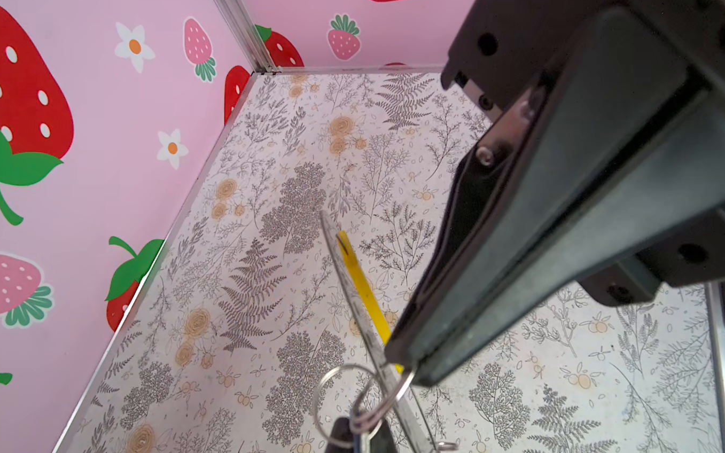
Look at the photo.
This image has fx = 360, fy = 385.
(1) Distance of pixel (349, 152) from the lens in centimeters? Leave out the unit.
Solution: 58.5
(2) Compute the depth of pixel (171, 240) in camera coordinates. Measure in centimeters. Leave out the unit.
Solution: 59.8
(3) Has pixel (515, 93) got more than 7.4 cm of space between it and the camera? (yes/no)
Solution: yes
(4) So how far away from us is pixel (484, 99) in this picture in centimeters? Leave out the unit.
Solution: 12.8
